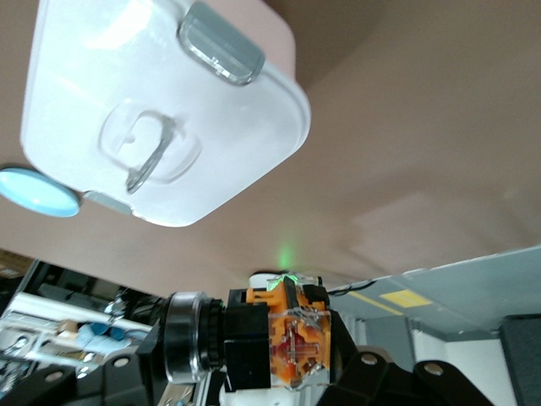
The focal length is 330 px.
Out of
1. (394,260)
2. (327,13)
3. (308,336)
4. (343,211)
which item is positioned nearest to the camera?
(308,336)

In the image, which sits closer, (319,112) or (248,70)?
(248,70)

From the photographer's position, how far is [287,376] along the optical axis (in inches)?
4.85

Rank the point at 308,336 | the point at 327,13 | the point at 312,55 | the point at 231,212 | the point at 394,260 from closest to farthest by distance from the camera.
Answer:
the point at 308,336 < the point at 327,13 < the point at 312,55 < the point at 231,212 < the point at 394,260

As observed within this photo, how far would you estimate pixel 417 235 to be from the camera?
738 mm

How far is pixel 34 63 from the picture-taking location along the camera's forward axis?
27.9 cm

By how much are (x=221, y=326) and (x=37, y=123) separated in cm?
34.4

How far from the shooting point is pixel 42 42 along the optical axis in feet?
0.848

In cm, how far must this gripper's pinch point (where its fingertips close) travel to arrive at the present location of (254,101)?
19.2

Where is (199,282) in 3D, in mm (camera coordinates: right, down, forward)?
(-278, 295, 1239)

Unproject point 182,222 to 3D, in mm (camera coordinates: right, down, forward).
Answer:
(-137, 27, 496)

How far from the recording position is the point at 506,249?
2.438 feet

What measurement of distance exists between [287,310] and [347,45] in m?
0.362

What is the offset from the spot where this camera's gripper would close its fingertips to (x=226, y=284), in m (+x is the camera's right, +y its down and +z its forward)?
(-0.161, 0.239, 1.055)

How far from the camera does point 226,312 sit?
12.5cm

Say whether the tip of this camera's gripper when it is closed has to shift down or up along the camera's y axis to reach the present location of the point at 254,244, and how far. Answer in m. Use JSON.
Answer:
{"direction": "down", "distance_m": 0.047}

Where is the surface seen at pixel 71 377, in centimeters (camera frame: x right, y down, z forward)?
(-6.6, 5.7, 10.6)

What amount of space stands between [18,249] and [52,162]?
3.453 ft

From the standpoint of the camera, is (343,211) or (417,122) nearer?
(417,122)

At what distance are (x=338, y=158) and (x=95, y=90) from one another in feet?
1.245

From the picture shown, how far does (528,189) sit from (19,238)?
1.403 meters

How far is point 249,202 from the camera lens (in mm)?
711

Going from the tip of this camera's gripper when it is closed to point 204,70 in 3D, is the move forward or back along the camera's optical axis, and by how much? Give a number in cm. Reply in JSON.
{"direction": "forward", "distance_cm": 10.1}

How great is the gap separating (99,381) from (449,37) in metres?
0.439

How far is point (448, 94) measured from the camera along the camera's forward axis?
0.426 metres

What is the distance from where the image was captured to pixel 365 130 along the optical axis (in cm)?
49.6

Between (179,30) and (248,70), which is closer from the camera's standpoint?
(179,30)
